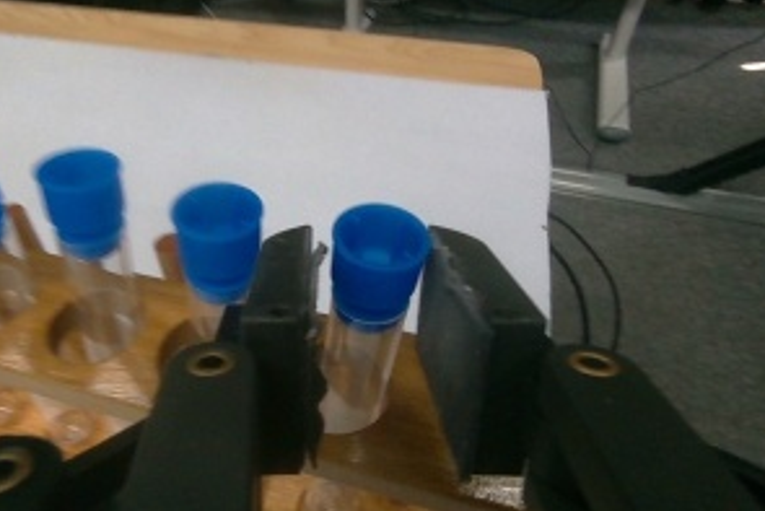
**I'm wondering how far the blue cap at <79, 172> is from the test tube at <216, 208>.
(A) 4 cm (B) 3 cm**
A

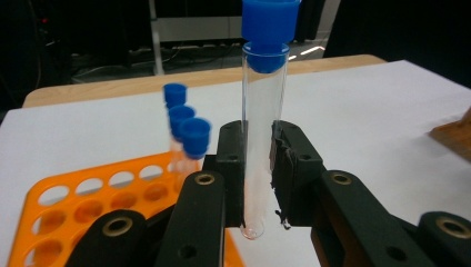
**I'm wondering how far the test tube at <269, 15> is from the blue cap at <194, 127>.
(A) 5 cm (B) 14 cm (C) 8 cm**
C

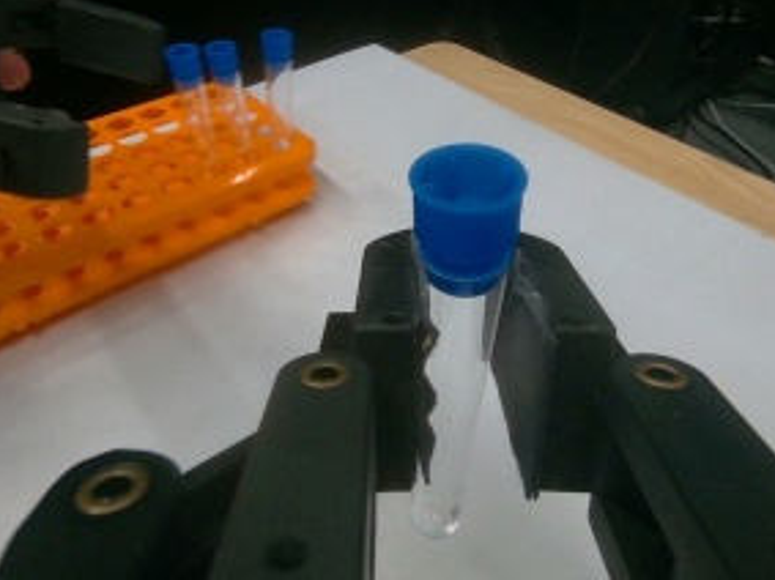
**I'm wondering how far the blue cap at <466, 176> is from the orange rack at <17, 258>.
(A) 48 cm (B) 30 cm (C) 77 cm (D) 18 cm**
B

